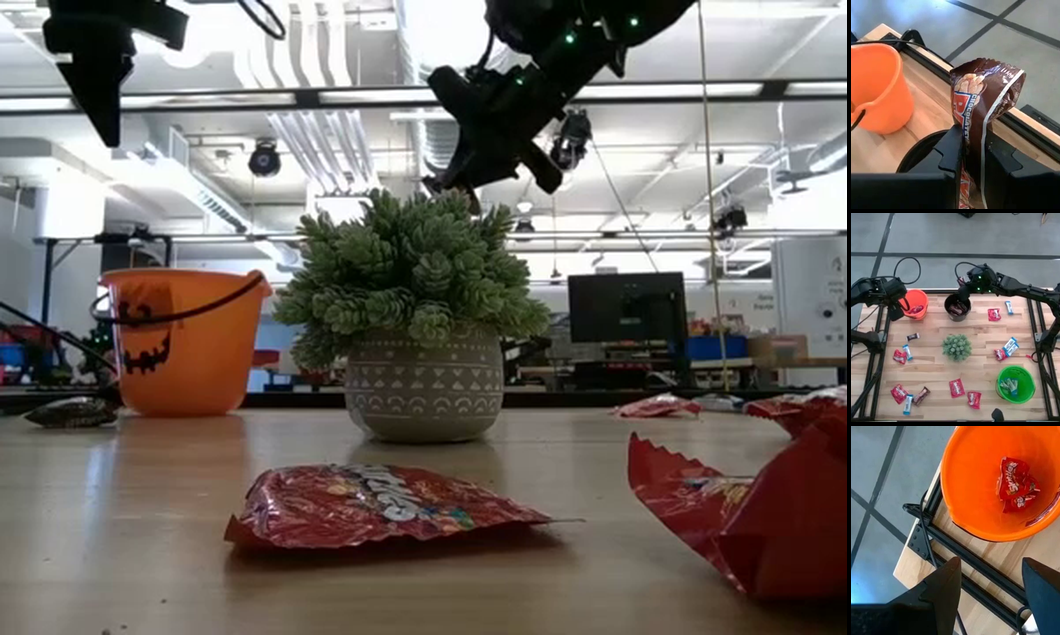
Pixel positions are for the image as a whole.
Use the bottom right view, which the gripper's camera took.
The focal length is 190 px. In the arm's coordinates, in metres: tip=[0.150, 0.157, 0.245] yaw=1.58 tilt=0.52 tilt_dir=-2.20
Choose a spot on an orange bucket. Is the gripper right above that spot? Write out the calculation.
Orange bucket: at (973, 484)
Where the gripper would land: (1039, 536)
Gap right in the image ≈ -0.093 m
Gap up in the image ≈ 0.087 m
Image right, in the arm's axes = (cos(yaw), sin(yaw)) = (cos(1.58), sin(1.58)) = (-0.009, 1.000)
Image up, in the arm's axes = (-sin(yaw), cos(yaw)) = (-1.000, -0.009)
Move = gap right × image right + gap up × image up = -0.093 × (-0.009, 1.000) + 0.087 × (-1.000, -0.009) = (-0.086, -0.094) m
Target = tip + move = (0.150, 0.157) + (-0.086, -0.094) = (0.064, 0.063) m
Length of the move = √((-0.086)² + (-0.094)²) = 0.127 m
Lined up (within 0.02 m)? 0.127 ≥ 0.02, so no
